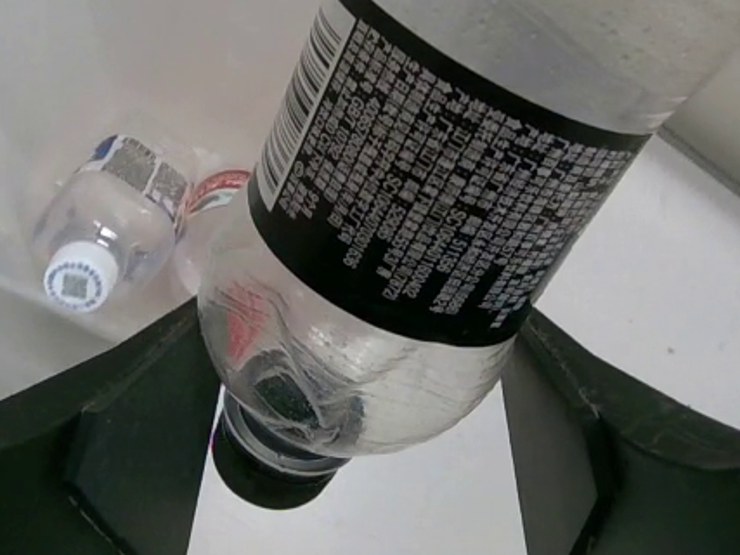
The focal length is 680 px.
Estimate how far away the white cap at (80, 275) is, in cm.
29.4
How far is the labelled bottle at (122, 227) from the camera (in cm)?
36.4
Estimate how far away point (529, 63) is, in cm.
8.3
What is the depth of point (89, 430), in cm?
7.6
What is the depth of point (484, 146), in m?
0.088
